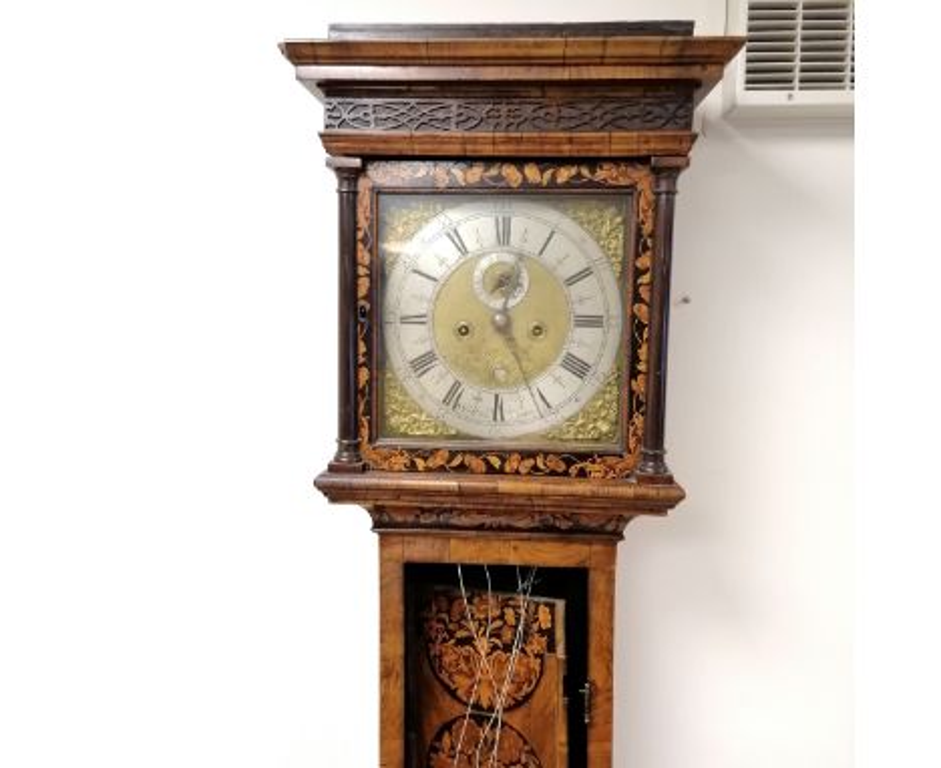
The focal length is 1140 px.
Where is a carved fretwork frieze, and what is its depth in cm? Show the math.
Position in the image: (509, 115)
Endpoints: (324, 115), (690, 111)
Size in pixels = √((690 - 324)² + (115 - 111)²) = 366 px
True size ≈ 42.2 cm
Depth = focal length · true size / size in pixels = 1140 · 42.2 / 366 = 131.4 cm
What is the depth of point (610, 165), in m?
1.313
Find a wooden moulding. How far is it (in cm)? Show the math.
Position in the image: (515, 53)
Endpoints: (282, 49), (740, 45)
Size in pixels = √((740 - 282)² + (49 - 45)²) = 458 px
True size ≈ 51.1 cm
Depth = focal length · true size / size in pixels = 1140 · 51.1 / 458 = 127.2 cm
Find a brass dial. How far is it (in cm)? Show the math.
Position in the image: (501, 316)
Endpoints: (493, 196), (511, 437)
Size in pixels = √((511 - 493)² + (437 - 196)²) = 242 px
True size ≈ 28.7 cm
Depth = focal length · true size / size in pixels = 1140 · 28.7 / 242 = 135.2 cm
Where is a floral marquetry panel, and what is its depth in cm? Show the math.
Position in the image: (505, 318)
Endpoints: (493, 471), (513, 165)
Size in pixels = √((513 - 493)² + (471 - 165)²) = 307 px
True size ≈ 36.2 cm
Depth = focal length · true size / size in pixels = 1140 · 36.2 / 307 = 134.4 cm
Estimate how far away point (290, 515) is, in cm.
159.1
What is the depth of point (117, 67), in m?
1.570
